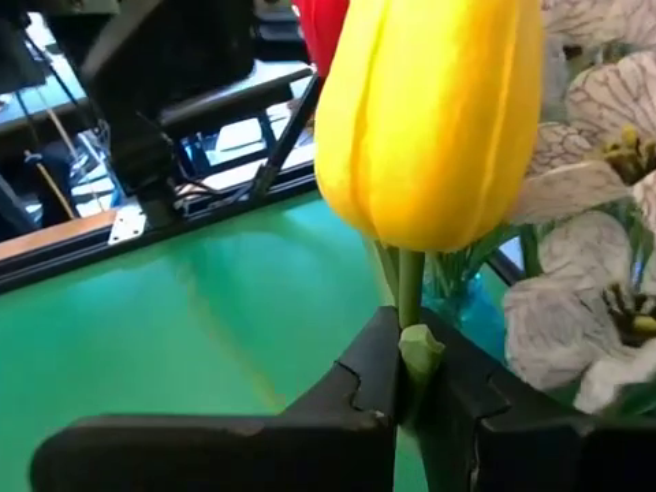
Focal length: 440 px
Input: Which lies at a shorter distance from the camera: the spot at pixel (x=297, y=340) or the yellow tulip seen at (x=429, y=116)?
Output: The yellow tulip seen at (x=429, y=116)
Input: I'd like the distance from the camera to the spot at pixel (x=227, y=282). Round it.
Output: Around 58 cm
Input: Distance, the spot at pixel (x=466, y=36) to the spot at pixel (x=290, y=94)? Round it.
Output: Around 108 cm
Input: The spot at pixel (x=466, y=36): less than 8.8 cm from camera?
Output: Yes
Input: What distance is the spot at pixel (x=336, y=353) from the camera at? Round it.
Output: Around 44 cm
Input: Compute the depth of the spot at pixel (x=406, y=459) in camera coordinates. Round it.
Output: Around 34 cm
